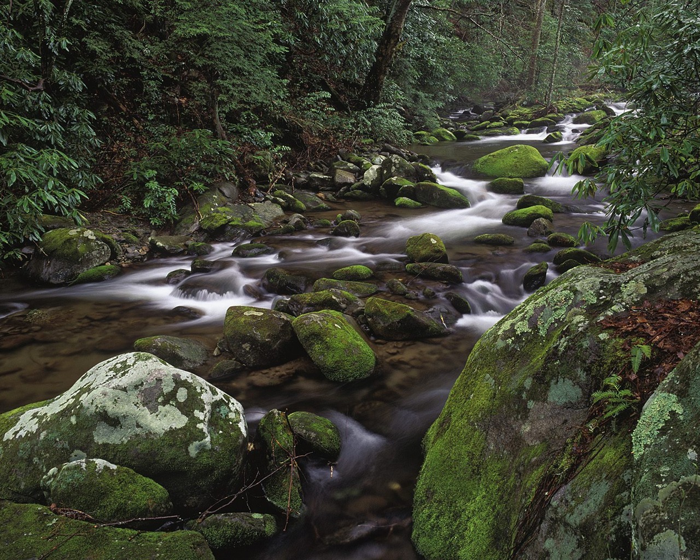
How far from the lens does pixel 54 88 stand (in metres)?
7.89

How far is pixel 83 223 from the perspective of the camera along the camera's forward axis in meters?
7.86

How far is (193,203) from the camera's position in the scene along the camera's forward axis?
9523 millimetres

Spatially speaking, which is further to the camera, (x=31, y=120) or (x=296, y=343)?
(x=31, y=120)

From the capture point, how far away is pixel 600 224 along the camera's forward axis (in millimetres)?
8922

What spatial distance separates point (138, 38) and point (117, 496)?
37.3 ft

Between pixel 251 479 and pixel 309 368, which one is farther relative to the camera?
pixel 309 368

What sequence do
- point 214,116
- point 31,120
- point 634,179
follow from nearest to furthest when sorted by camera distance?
point 634,179 → point 31,120 → point 214,116

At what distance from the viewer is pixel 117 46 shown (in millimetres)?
9945

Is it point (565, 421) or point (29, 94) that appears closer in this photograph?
point (565, 421)

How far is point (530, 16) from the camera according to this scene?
27.2 m

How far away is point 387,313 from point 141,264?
525 centimetres

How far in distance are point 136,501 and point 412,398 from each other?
2.72m

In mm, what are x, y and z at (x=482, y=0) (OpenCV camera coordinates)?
(6402, -13503, 20125)

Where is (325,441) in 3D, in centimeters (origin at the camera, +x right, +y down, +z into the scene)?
(-20, 135, 351)

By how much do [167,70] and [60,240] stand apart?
5.73 meters

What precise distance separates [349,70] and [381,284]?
12.4 meters

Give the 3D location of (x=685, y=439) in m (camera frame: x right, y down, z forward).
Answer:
(1.07, 0.51, 1.33)

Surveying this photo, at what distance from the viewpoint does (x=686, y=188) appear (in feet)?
9.90

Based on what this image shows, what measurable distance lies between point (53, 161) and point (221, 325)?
337 cm

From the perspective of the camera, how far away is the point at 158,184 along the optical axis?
30.2 ft

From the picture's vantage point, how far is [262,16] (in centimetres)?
968

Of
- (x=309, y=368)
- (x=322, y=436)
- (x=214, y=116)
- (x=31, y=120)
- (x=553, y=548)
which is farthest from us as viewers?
(x=214, y=116)
